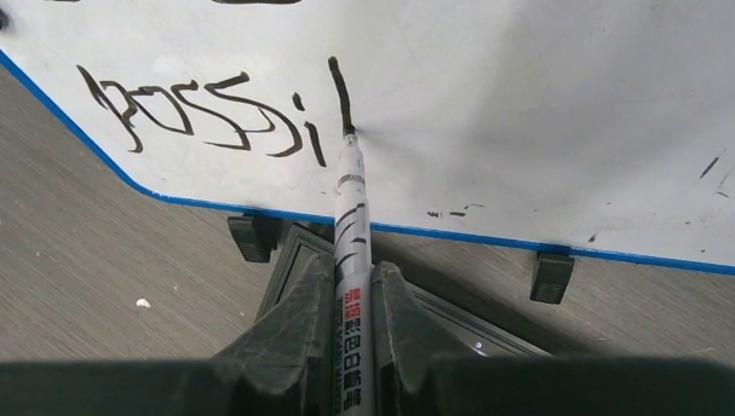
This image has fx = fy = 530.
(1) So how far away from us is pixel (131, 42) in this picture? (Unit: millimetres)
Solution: 168
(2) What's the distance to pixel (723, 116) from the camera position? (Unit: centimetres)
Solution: 13.1
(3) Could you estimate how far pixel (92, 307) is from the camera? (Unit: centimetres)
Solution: 32.9
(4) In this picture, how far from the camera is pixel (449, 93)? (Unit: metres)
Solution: 0.151
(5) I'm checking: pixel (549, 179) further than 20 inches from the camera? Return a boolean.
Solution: false
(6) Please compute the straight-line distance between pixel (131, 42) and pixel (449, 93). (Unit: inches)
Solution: 4.1
